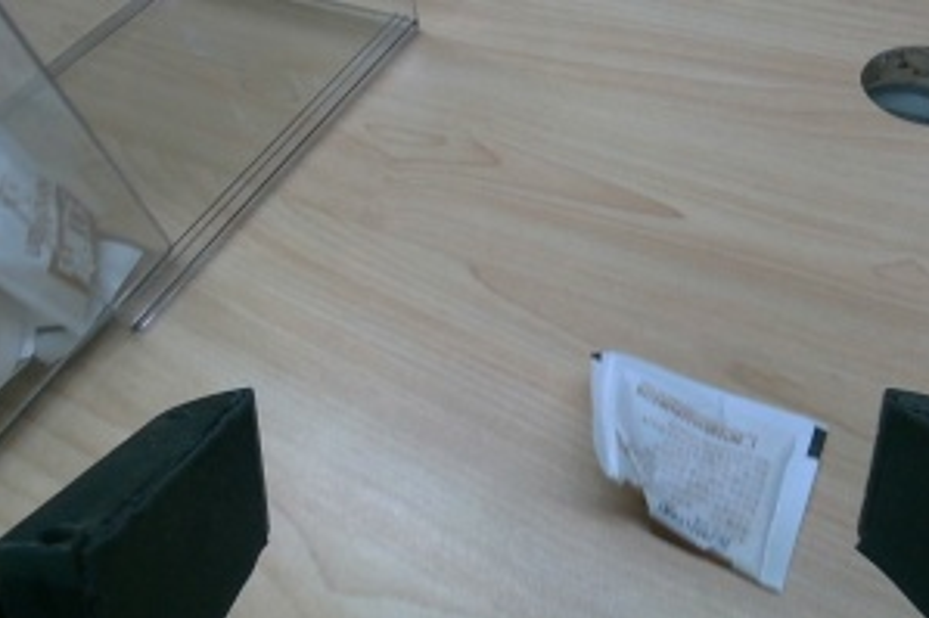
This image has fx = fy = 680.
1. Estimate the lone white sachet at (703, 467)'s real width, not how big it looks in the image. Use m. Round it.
0.06 m.
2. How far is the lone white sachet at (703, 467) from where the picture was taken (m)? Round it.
0.18 m.
